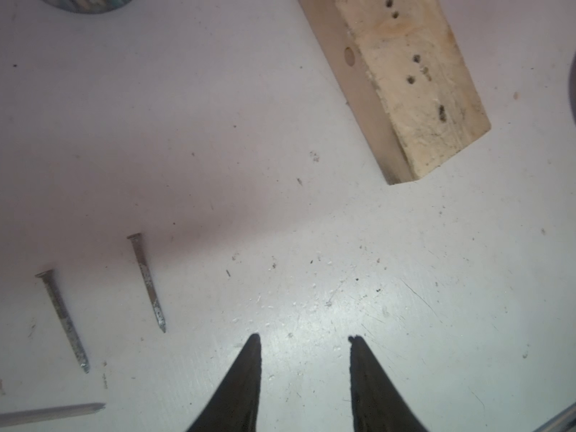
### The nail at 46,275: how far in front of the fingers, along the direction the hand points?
2.2 in.

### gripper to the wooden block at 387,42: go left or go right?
Right.

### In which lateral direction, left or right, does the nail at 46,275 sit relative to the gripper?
Left.

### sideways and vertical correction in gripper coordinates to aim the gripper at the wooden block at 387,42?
2.3 in right, 4.4 in up.

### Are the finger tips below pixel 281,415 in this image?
No.

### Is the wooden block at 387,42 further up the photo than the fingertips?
Yes.

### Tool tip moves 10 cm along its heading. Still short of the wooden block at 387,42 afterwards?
Yes.

